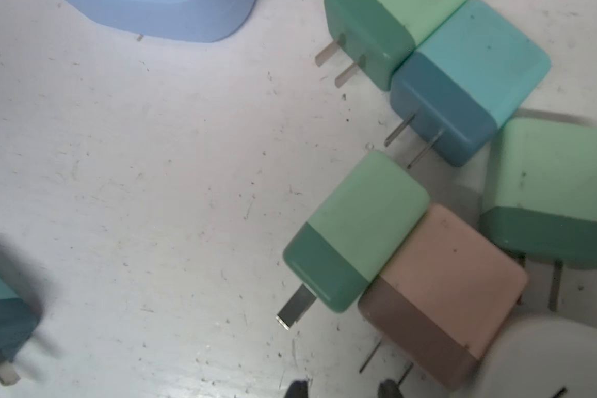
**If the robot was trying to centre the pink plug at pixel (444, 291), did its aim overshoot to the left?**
Yes

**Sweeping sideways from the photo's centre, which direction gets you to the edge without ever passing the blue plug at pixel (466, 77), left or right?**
Left

